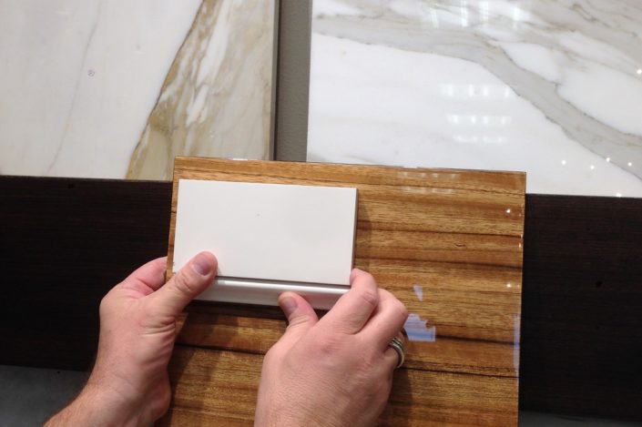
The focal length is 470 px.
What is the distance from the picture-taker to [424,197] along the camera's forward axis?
1.34ft

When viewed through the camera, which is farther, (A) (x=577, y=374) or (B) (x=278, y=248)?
(A) (x=577, y=374)

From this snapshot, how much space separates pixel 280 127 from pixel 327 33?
0.42ft

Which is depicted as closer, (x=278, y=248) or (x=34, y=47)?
(x=278, y=248)

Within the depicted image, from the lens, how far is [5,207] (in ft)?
1.85

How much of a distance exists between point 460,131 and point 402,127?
0.06 m

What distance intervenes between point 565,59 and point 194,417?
532 millimetres

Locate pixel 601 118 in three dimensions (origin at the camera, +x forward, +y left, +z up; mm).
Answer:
(512, -307, 104)

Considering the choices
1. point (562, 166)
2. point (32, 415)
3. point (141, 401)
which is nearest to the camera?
point (141, 401)

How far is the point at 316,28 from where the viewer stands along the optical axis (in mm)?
556

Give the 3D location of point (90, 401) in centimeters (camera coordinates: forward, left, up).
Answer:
(43, 21, -17)

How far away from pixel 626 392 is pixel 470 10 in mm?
442

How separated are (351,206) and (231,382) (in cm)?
19

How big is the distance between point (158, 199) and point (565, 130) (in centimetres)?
46

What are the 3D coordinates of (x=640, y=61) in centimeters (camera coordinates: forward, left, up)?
(51, -35, 17)

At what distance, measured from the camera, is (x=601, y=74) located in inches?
20.3

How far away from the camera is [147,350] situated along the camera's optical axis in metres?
0.41

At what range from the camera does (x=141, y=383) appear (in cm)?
41

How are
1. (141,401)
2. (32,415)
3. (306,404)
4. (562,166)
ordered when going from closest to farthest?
(306,404) → (141,401) → (562,166) → (32,415)

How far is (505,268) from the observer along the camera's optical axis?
401 millimetres

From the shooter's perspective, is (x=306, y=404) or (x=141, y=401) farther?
(x=141, y=401)

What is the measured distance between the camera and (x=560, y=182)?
0.51 meters

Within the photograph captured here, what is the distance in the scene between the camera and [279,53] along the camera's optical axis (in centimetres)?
59
